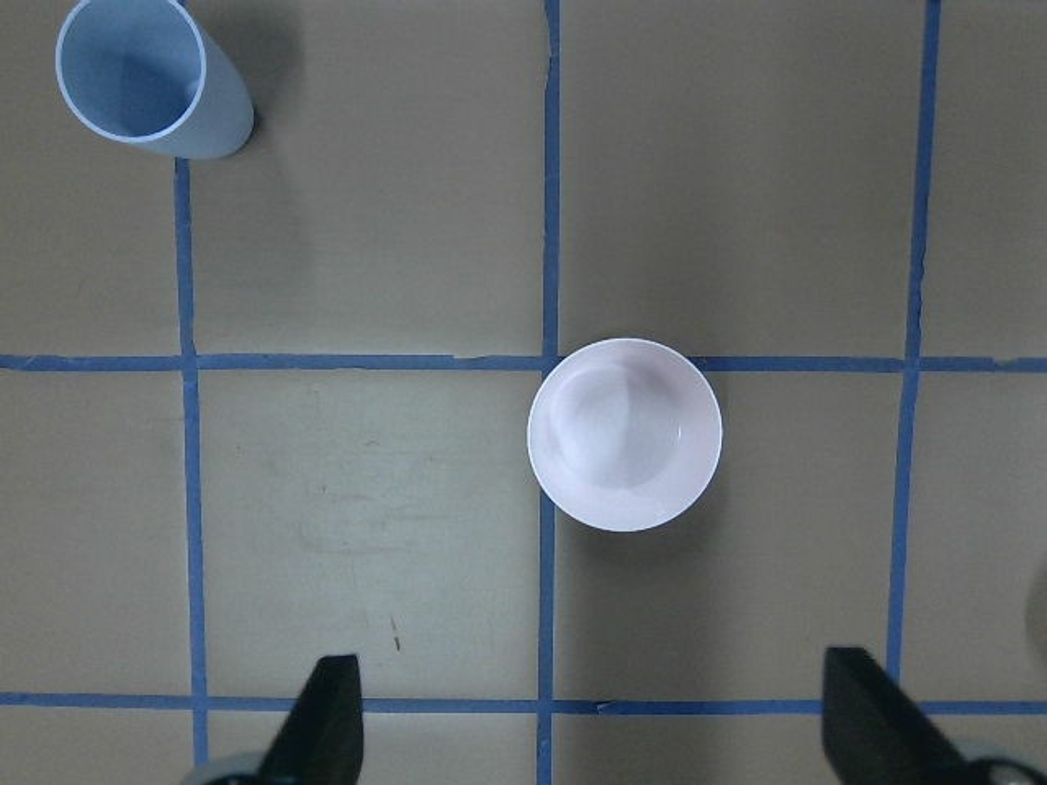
The estimated width of the pale pink bowl at 625,435 is 0.121 metres.
The pale pink bowl at 625,435 has a depth from the camera of 0.510 metres.
